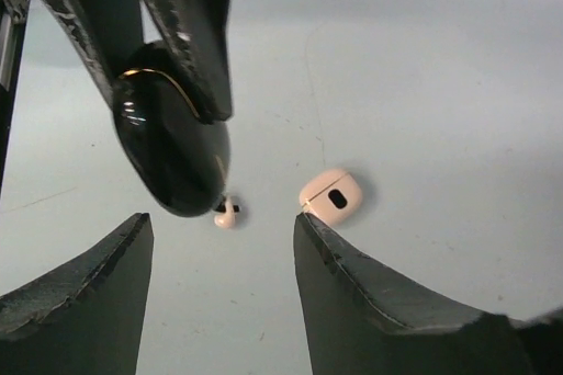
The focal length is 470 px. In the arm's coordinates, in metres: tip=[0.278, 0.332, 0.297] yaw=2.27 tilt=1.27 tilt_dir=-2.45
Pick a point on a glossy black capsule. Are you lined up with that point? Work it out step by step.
Glossy black capsule: at (177, 147)
Spot straight below the gripper: (214, 309)
Offset right in the image ~ -0.013 m
Offset up in the image ~ 0.015 m
Image right, in the arm's axes = (cos(yaw), sin(yaw)) = (cos(2.27), sin(2.27)) = (-0.644, 0.765)
Image up, in the arm's axes = (-sin(yaw), cos(yaw)) = (-0.765, -0.644)
Move = offset right * image right + offset up * image up = -0.013 * (-0.644, 0.765) + 0.015 * (-0.765, -0.644) = (-0.003, -0.020) m
Goal = tip + move = (0.278, 0.332) + (-0.003, -0.020) = (0.275, 0.312) m
Distance to move = sqrt((-0.003)**2 + (-0.020)**2) = 0.02022 m
Lined up (within 0.02 m)? 0.02022 >= 0.02, so no
